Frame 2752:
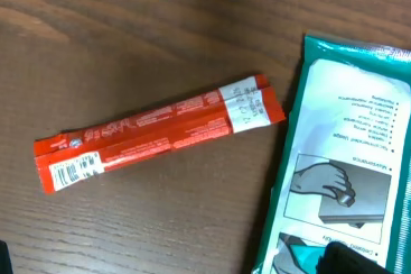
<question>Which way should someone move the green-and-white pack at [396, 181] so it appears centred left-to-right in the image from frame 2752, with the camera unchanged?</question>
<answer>left</answer>
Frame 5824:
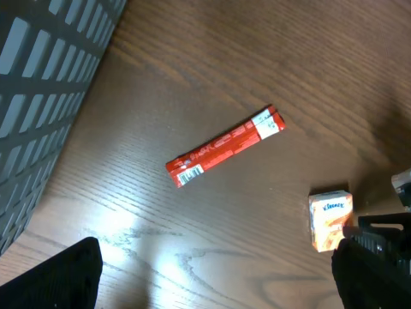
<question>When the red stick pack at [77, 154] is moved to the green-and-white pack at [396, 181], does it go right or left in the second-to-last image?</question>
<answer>right</answer>
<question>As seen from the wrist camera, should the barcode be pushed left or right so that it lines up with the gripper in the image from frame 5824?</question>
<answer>right</answer>
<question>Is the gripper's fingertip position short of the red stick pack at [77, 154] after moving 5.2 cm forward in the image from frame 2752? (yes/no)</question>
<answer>Yes.</answer>
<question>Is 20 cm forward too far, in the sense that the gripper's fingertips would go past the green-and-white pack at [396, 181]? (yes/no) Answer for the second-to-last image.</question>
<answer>Yes.</answer>
